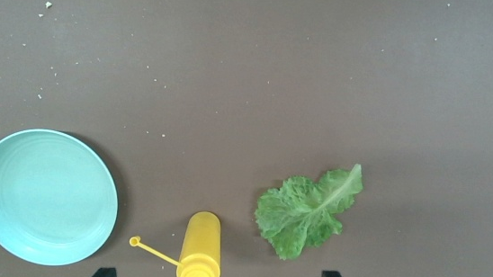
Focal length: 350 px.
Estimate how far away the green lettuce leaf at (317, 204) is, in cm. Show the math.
True size ≈ 16.0 cm
Edge pixels: (260, 234), (361, 182)
Apparent size = √((361 − 260)² + (234 − 182)²) = 114 px
Distance = focal length × true size ÷ apparent size = 350 × 16.0 ÷ 114 = 49.1 cm
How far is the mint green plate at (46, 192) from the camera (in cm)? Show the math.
True size ≈ 19.9 cm
Edge pixels: (46, 129), (46, 264)
Apparent size = 264 − 129 = 135 px
Distance = focal length × true size ÷ apparent size = 350 × 19.9 ÷ 135 = 51.6 cm
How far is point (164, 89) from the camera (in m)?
0.479
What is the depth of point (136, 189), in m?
0.506
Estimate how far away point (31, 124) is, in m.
0.489
